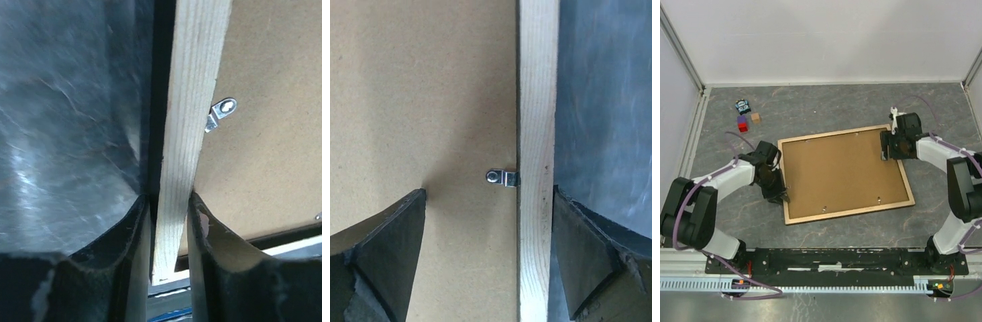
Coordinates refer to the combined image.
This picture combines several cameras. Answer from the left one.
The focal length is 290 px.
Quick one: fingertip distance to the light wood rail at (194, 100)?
2.4 in.
